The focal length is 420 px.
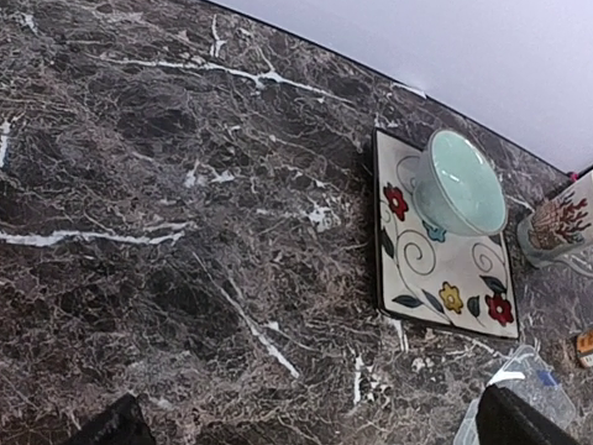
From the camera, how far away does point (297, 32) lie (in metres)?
0.511

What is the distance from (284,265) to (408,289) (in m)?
0.121

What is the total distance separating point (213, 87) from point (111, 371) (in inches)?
10.31

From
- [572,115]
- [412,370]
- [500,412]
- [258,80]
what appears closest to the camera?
[500,412]

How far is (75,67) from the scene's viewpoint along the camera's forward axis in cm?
30.7

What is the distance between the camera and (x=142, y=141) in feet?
1.028

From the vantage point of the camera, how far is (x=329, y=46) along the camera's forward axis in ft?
1.746

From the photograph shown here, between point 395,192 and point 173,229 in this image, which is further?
point 395,192

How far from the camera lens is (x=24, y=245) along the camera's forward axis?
0.234 metres

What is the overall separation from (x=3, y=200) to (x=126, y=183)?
0.303 feet

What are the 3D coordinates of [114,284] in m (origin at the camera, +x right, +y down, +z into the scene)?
(-0.118, 0.042, 0.258)

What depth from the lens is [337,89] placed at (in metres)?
0.473

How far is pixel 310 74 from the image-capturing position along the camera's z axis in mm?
458

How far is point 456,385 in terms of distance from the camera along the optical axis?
365mm

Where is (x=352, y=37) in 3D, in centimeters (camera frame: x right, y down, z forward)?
(7.4, -24.3, 52.0)

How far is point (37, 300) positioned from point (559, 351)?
0.588 meters

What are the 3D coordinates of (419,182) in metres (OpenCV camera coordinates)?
(0.120, -0.039, 0.401)

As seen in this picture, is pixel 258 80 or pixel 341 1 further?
pixel 341 1

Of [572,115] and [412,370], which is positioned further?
[572,115]

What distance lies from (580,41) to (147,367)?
2.284ft

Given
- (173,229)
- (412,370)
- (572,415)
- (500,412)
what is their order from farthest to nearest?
(572,415)
(412,370)
(173,229)
(500,412)

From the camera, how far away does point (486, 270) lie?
1.474 ft

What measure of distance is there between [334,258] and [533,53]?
1.541ft
